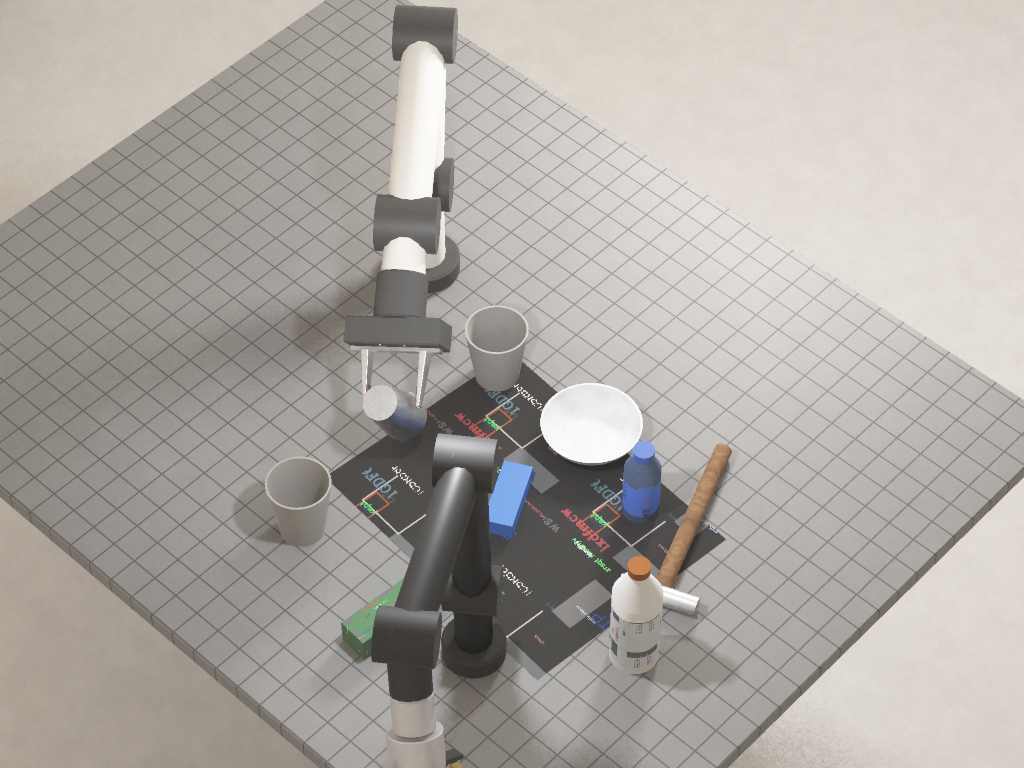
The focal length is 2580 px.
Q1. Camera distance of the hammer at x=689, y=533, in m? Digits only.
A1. 3.54

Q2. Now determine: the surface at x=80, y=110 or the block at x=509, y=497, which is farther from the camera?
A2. surface at x=80, y=110

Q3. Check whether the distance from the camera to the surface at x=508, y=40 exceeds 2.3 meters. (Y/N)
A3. Y.

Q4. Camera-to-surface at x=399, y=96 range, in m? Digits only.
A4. 3.59

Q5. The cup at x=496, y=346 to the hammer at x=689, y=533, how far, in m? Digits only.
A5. 0.43

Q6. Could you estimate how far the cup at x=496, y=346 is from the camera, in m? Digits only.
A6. 3.75

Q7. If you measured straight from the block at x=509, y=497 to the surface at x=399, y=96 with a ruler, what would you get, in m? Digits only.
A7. 0.58

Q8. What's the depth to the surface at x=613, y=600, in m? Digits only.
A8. 3.33

